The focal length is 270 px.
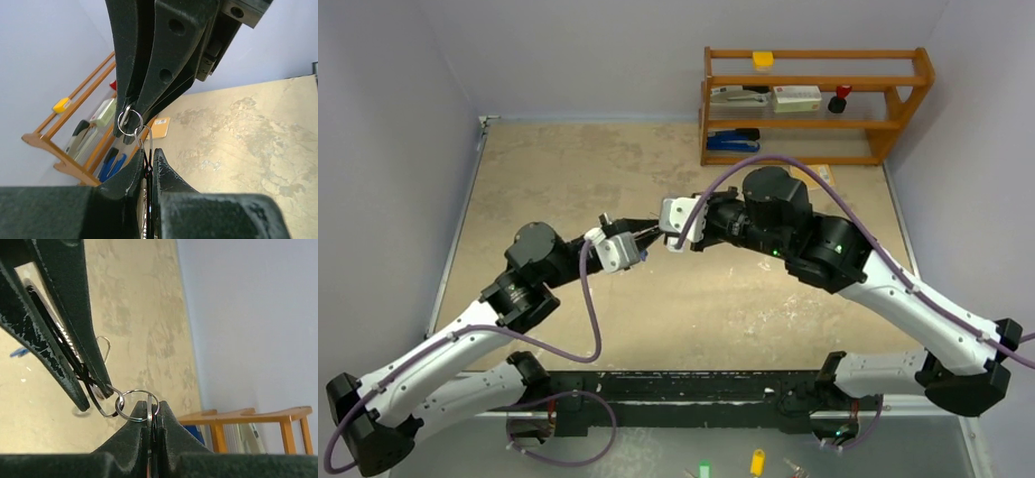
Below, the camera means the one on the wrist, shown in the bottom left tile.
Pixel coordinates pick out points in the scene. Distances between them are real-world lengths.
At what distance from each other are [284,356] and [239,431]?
8.44 inches

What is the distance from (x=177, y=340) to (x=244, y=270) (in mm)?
250

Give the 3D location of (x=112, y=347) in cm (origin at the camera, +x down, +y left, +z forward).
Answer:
(-2.4, 10.2, 58.4)

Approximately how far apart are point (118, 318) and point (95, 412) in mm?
220

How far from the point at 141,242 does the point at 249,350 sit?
40.3 cm

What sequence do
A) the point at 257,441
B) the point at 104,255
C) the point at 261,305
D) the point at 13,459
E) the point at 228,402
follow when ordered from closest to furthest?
the point at 13,459 < the point at 257,441 < the point at 104,255 < the point at 261,305 < the point at 228,402

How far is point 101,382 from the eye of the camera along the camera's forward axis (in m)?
0.125

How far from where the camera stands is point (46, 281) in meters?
0.091

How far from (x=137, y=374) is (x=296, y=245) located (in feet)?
1.541

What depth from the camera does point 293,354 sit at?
2.052ft

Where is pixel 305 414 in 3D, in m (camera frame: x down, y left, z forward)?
(0.098, -0.257, 0.461)

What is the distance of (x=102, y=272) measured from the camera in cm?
61.0

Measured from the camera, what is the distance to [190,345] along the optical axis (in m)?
0.783

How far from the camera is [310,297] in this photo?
0.603 meters

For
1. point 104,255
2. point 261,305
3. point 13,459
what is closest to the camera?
point 13,459

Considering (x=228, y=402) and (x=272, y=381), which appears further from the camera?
(x=228, y=402)

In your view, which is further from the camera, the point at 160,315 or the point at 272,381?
the point at 160,315

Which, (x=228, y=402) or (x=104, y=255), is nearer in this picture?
(x=104, y=255)

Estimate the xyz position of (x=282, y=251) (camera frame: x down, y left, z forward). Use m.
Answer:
(-0.252, -0.292, 0.647)

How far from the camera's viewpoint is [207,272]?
79.0 centimetres

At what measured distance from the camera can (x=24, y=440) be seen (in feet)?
1.387

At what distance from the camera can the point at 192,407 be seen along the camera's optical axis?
2.403ft

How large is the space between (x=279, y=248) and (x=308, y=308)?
16.3 centimetres
